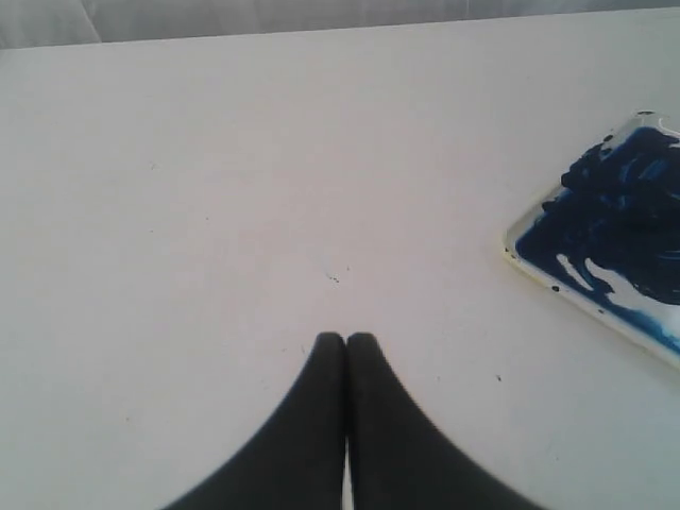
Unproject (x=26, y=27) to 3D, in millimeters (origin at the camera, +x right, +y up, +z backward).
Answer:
(-496, 324, -838)

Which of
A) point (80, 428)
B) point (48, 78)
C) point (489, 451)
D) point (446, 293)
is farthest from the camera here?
point (48, 78)

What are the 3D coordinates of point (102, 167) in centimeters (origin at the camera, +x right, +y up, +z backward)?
(-25.8, 7.0, -57.7)

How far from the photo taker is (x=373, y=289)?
0.43 meters

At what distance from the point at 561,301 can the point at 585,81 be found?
1.075ft

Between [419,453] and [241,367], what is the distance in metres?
0.34

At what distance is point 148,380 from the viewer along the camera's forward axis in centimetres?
38.7

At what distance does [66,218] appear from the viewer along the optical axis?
522 millimetres

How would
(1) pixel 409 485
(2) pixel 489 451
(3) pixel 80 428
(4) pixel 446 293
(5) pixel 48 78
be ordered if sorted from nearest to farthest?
(1) pixel 409 485
(2) pixel 489 451
(3) pixel 80 428
(4) pixel 446 293
(5) pixel 48 78

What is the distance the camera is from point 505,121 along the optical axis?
0.57 meters

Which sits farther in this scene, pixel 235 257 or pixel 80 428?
pixel 235 257

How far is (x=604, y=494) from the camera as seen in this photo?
1.016 feet

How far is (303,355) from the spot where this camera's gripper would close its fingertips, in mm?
279

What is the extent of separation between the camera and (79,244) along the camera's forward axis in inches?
19.45

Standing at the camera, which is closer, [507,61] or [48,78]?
[507,61]

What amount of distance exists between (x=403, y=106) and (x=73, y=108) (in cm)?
41.7

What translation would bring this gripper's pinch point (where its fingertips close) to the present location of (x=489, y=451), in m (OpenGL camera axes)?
(0.093, -0.106, -0.212)

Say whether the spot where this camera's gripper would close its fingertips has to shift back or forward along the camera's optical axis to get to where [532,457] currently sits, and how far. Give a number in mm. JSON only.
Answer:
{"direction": "forward", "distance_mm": 208}

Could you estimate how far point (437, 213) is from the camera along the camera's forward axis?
0.48 metres

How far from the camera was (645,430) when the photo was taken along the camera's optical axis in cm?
33.3

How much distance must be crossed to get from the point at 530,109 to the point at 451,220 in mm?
197

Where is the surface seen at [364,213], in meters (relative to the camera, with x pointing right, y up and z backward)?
(0.025, 0.017, -0.491)

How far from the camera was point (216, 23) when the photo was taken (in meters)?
0.83

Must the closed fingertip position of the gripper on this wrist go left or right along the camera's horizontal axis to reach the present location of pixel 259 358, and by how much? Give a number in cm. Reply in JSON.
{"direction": "left", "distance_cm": 6.1}

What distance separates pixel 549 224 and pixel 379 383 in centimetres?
40.5

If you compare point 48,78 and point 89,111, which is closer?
point 89,111

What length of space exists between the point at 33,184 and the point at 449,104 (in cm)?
46.6
